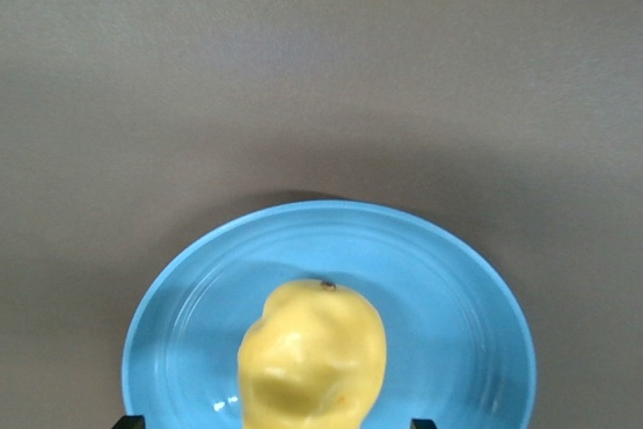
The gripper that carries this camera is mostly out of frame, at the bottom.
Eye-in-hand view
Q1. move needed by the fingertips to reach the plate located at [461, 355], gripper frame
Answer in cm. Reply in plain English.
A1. You'd move 9.1 cm right, 0.4 cm up and 7.1 cm forward.

